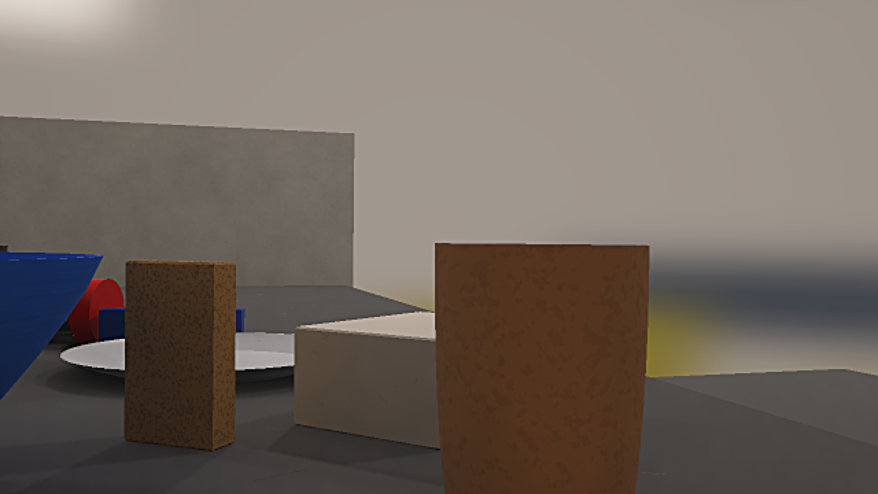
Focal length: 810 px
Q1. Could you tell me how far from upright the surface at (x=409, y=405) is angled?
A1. ~0 deg.

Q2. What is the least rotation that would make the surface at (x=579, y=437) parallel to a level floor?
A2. ~86 deg.

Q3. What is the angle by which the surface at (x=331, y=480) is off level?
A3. ~0 deg.

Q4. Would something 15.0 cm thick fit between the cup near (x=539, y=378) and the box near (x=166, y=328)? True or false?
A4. False.

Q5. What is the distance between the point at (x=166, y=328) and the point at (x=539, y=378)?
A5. ~15.7 cm.

